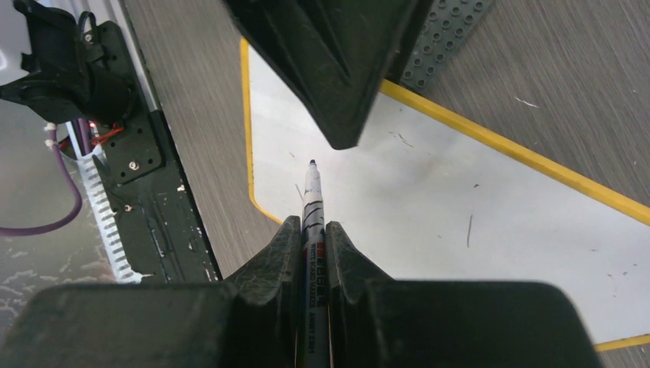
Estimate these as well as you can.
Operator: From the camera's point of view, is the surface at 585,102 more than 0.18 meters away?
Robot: Yes.
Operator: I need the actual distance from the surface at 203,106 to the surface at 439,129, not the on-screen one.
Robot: 0.309 meters.
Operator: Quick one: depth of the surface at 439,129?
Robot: 0.170 meters.
